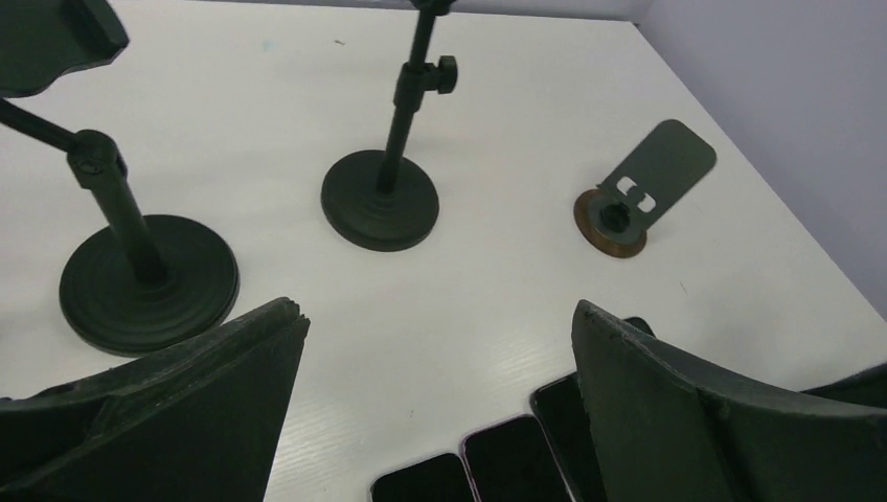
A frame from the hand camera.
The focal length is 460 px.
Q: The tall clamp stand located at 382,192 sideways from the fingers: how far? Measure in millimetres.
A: 60 mm left
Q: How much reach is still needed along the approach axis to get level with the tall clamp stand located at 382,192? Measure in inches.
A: approximately 9.0 in
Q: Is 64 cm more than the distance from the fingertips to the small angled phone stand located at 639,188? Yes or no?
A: yes
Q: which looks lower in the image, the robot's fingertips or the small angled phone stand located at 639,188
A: the robot's fingertips
